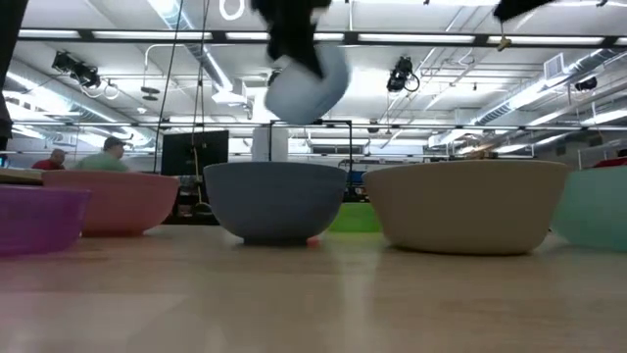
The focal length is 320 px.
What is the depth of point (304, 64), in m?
0.47
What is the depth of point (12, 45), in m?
0.41
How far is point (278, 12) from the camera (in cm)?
38.4
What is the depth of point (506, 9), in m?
0.42
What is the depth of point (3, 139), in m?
0.41
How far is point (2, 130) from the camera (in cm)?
40.4
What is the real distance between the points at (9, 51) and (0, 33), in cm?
2.3
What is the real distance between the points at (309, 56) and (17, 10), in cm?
37.8
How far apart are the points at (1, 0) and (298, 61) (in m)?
0.37
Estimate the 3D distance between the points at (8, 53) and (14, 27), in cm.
3.4
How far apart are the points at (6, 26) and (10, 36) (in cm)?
1.2
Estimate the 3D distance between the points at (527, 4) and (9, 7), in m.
0.66
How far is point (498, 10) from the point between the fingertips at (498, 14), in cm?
1.5
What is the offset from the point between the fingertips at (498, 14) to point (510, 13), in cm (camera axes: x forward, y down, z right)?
-0.3, 0.0, 1.6
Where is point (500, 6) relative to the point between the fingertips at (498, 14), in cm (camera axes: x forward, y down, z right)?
-1.6, -0.2, -0.7
